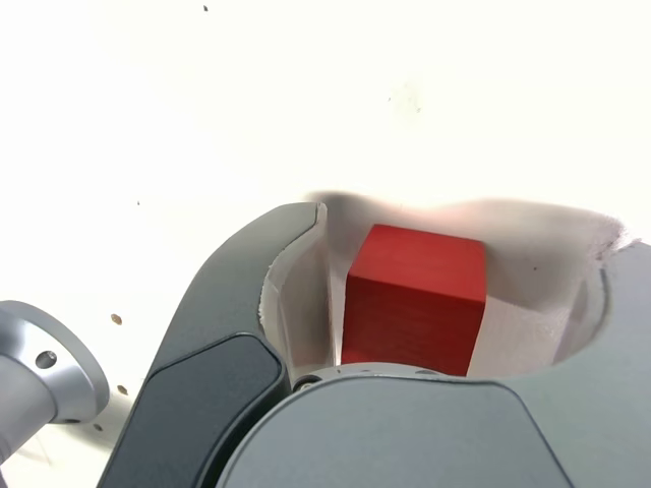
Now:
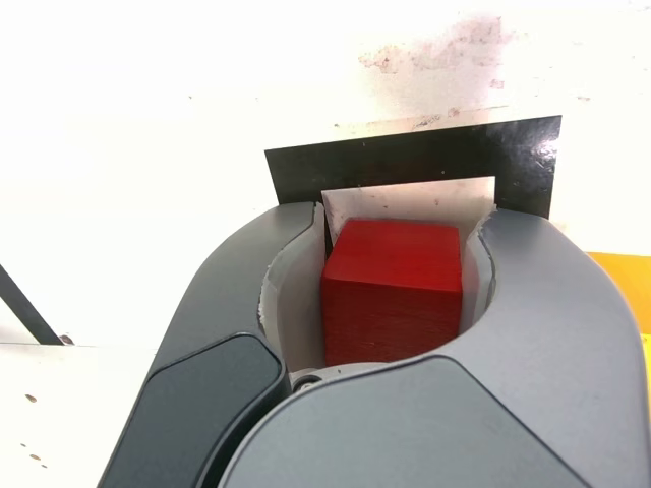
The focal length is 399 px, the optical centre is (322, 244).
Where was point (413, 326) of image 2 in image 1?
moved
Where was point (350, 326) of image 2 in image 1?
moved
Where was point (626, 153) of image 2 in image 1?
out of view
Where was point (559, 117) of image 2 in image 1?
out of view
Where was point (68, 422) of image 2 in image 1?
out of view
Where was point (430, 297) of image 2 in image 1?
moved
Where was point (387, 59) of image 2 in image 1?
out of view
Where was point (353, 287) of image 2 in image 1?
moved
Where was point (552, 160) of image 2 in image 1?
out of view
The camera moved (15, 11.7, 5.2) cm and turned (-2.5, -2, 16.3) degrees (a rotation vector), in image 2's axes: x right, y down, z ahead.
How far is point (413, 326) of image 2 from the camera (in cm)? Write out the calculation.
Same point in image 1: it moved, so can't triangulate
Depth by eye ≈ 11.5 cm
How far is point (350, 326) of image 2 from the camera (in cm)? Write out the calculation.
Same point in image 1: it moved, so can't triangulate
Depth by eye ≈ 12.1 cm
